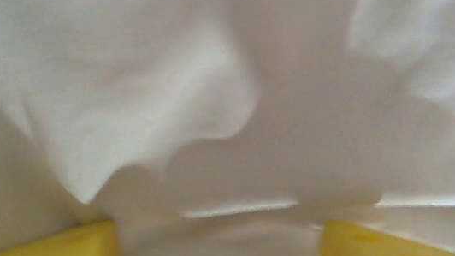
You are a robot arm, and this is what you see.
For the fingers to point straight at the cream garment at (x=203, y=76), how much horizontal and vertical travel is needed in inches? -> 0.1 inches to the left, 1.6 inches up.
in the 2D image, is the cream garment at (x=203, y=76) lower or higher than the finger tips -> Higher.
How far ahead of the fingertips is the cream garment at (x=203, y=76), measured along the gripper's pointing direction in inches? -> Approximately 0.7 inches.
